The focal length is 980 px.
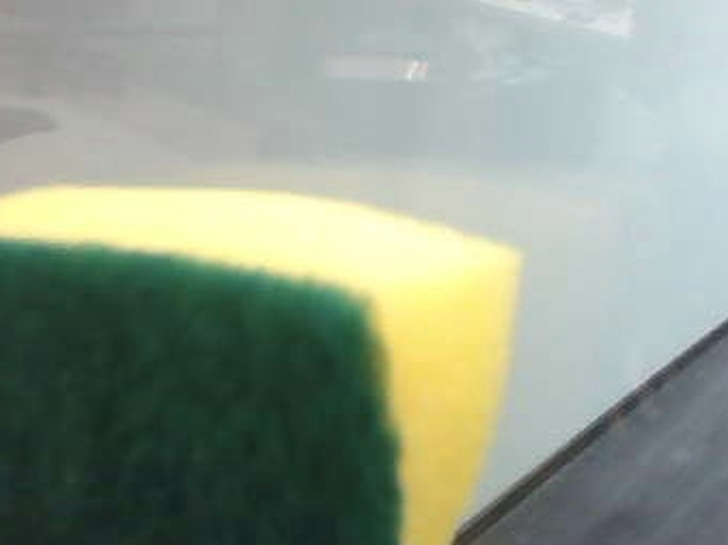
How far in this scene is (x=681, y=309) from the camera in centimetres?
232.2

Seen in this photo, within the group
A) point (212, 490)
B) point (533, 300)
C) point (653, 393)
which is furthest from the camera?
point (653, 393)

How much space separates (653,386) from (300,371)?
2441 mm

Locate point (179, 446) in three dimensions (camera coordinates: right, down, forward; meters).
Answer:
(-0.019, 0.018, 0.104)

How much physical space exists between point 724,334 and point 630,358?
0.814 m

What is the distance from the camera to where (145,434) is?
0.350ft

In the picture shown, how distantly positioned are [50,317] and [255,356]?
0.088 ft

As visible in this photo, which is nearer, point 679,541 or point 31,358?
point 31,358

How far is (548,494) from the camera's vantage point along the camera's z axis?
196.1 centimetres

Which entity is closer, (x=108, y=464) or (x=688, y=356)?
(x=108, y=464)

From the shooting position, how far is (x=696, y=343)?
258.8 centimetres

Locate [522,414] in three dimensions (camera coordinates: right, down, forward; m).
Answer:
(0.285, 0.256, 1.760)

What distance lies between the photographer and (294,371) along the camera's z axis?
98 millimetres

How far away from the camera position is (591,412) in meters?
2.076

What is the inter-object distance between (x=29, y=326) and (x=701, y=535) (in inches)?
78.37

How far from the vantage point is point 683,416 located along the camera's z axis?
2.332m

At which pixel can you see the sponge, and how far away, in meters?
(169, 479), 0.105 meters

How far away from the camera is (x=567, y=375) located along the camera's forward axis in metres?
1.868
